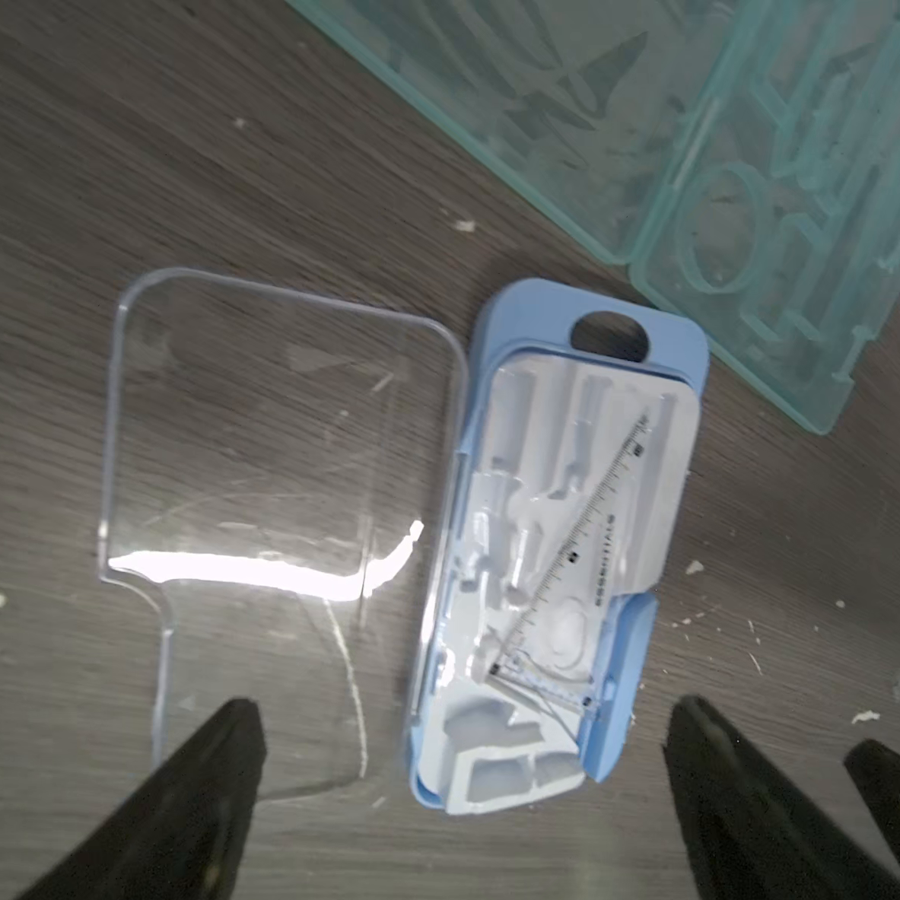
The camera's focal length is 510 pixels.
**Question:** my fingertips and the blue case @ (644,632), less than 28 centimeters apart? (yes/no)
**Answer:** yes

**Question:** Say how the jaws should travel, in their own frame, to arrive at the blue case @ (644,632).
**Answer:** right: 8.5 centimeters, down: 8.1 centimeters, forward: 10.1 centimeters

